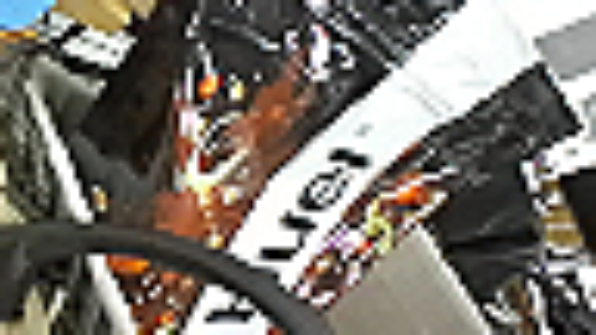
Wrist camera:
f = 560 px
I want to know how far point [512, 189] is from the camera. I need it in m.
1.50 m.
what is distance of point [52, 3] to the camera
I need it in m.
0.61 m.
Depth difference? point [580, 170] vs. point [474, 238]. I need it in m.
0.67 m.
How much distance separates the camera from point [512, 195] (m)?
1.50 m.
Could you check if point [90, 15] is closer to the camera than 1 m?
Yes.
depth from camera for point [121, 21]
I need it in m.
0.75 m.
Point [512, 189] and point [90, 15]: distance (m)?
1.16 m.
